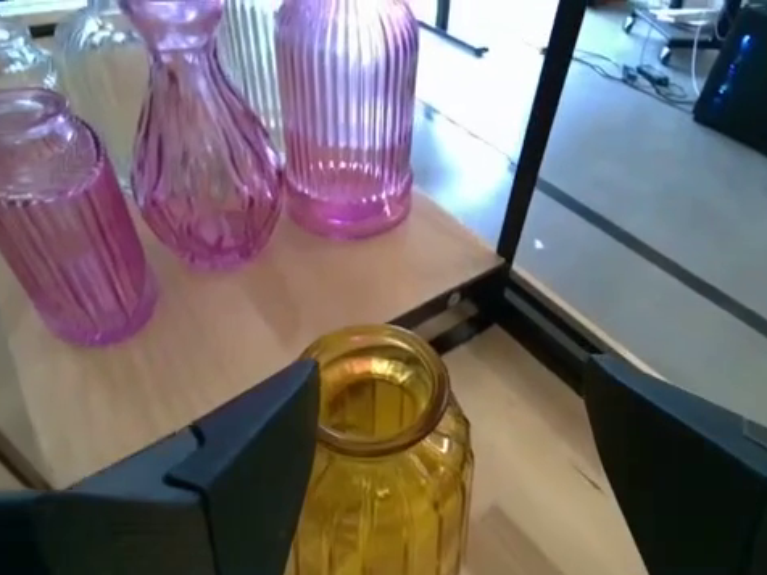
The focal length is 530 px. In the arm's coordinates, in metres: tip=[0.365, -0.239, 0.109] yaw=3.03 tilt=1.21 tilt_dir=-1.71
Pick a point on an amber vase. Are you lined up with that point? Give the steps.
Amber vase: pixel (382, 525)
Going straight down, the gripper lands at: (448, 415)
Offset right in the image ≈ -0.013 m
Offset up in the image ≈ -0.016 m
Image right, in the arm's axes = (cos(yaw), sin(yaw)) = (cos(3.03), sin(3.03)) = (-0.994, 0.111)
Image up, in the arm's axes = (-sin(yaw), cos(yaw)) = (-0.111, -0.994)
Move = offset right · image right + offset up · image up = -0.013 · (-0.994, 0.111) + (-0.016) · (-0.111, -0.994) = (0.015, 0.014) m
Goal = tip + move = (0.365, -0.239) + (0.015, 0.014) = (0.380, -0.225) m
Length of the move = √(0.015² + 0.014²) = 0.021 m
Lined up (within 0.02 m)? 0.021 ≥ 0.02, so no
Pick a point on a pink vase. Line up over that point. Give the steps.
Pink vase: pixel (31, 171)
Going straight down, the gripper lands at: (448, 415)
Offset right in the image ≈ -0.126 m
Offset up in the image ≈ 0.074 m
Image right, in the arm's axes = (cos(yaw), sin(yaw)) = (cos(3.03), sin(3.03)) = (-0.994, 0.111)
Image up, in the arm's axes = (-sin(yaw), cos(yaw)) = (-0.111, -0.994)
Move = offset right · image right + offset up · image up = -0.126 · (-0.994, 0.111) + 0.074 · (-0.111, -0.994) = (0.117, -0.088) m
Goal = tip + move = (0.365, -0.239) + (0.117, -0.088) = (0.482, -0.327) m
Length of the move = √(0.117² + (-0.088)²) = 0.146 m
Lined up before moving (within 0.02 m)? 0.146 ≥ 0.02, so no
